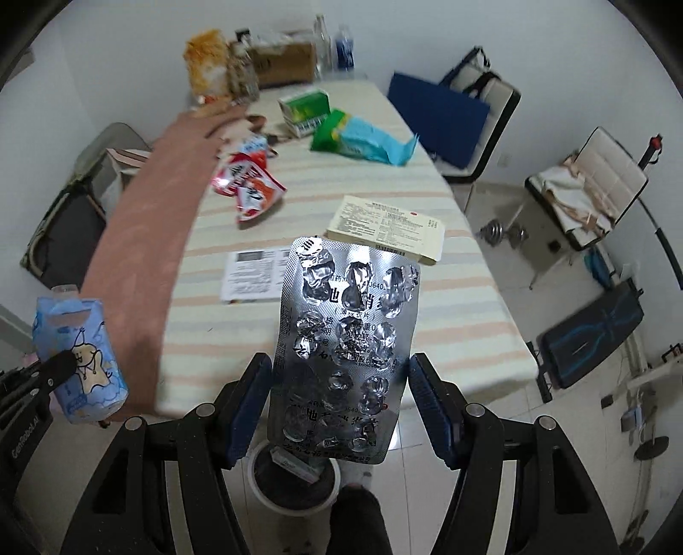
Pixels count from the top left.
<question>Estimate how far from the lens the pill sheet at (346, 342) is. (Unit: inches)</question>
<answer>The depth is 4.3 inches.</answer>
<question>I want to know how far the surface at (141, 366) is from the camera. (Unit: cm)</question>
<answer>Looks like 25.8 centimetres.</answer>
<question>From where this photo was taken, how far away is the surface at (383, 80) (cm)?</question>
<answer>About 85.4 centimetres from the camera.</answer>
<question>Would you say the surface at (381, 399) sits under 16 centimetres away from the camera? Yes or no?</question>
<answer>Yes.</answer>
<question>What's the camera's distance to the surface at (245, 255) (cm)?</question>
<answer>About 33.0 centimetres from the camera.</answer>
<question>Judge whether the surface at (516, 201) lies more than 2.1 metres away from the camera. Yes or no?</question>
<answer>No.</answer>
